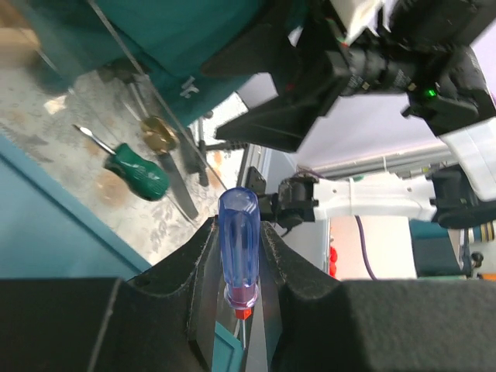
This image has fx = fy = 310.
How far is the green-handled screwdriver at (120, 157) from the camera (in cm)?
26.9
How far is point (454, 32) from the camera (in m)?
0.25
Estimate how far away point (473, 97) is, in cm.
28.9
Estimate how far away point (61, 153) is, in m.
0.32
